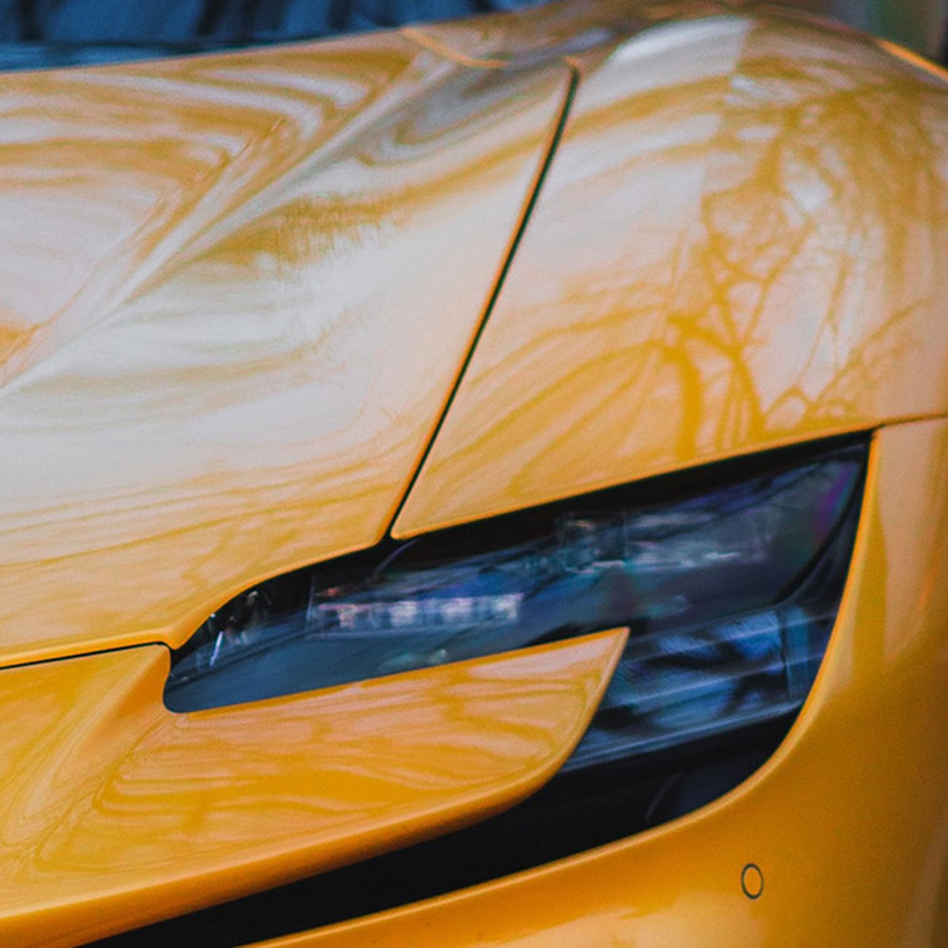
From the point at (618, 432) to the headlight lens near (575, 576) it is 0.1 meters.
Relative to the camera, the point at (864, 219) sits at a depth of 1.8 meters.
Measured in 3D, the distance from the point at (79, 656) to the point at (864, 219) is 0.7 meters.
The z-distance from the camera to the headlight lens is 1.6 meters.
The depth of the point at (932, 466) is 1.7 meters.
